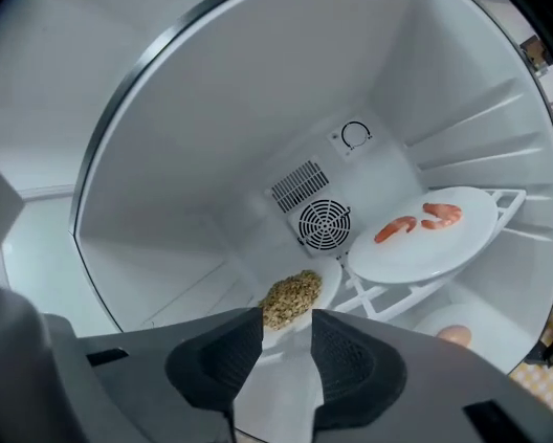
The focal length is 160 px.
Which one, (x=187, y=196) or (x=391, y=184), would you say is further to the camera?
(x=391, y=184)

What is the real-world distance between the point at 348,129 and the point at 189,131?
0.224m

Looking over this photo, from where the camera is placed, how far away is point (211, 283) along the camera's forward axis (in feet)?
0.699

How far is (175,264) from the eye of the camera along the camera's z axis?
18.2 cm

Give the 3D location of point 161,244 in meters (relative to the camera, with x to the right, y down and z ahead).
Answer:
(-0.148, 0.027, 0.179)

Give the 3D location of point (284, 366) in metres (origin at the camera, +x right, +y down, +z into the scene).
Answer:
(0.011, 0.240, 0.204)

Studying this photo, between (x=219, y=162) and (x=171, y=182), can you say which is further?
(x=219, y=162)

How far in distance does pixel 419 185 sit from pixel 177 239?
377 mm

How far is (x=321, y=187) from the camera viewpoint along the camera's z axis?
24.0 centimetres

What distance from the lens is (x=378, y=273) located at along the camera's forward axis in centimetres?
11.0

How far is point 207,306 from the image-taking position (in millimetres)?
183

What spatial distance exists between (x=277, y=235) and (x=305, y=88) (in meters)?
0.206

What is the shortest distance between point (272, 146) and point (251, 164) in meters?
0.039

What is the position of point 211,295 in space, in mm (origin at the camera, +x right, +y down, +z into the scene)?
(-92, 102, 198)

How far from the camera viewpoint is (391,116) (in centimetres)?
17.6

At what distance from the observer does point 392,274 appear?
0.099 metres

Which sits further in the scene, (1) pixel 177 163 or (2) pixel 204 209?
(2) pixel 204 209

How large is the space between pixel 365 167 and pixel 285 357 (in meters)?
0.263

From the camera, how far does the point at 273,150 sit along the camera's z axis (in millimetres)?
214

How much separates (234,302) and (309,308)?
0.142 metres

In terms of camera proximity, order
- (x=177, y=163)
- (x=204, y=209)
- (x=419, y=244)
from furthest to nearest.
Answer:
(x=204, y=209) > (x=177, y=163) > (x=419, y=244)

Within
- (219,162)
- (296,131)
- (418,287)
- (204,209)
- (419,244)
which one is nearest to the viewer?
(418,287)

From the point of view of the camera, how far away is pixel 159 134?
8.9 centimetres
